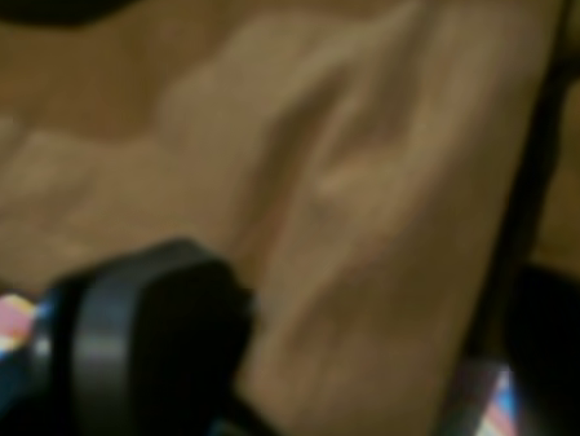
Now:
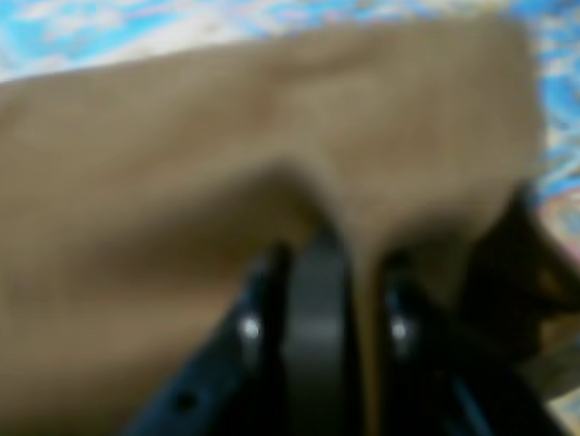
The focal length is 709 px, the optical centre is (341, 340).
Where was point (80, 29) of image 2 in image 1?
out of view
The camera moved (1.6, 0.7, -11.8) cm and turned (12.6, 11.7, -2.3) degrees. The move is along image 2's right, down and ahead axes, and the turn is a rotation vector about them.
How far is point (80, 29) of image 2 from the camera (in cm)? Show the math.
In image 1: out of view, so can't triangulate
Depth: about 32.4 cm
